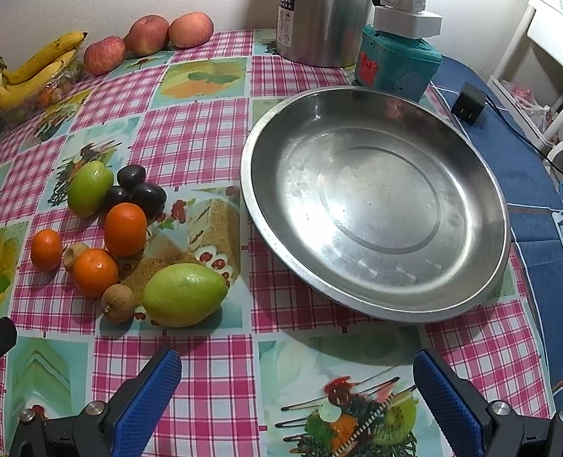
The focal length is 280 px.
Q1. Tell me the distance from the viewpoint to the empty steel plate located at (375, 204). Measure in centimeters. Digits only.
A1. 22.1

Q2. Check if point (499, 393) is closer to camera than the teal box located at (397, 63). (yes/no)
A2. Yes.

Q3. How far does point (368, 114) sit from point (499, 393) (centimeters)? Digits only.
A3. 28.5

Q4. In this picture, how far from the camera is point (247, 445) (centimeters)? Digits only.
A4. 12.4

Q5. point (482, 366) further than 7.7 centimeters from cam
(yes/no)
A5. Yes.

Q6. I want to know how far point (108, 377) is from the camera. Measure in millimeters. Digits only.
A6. 144

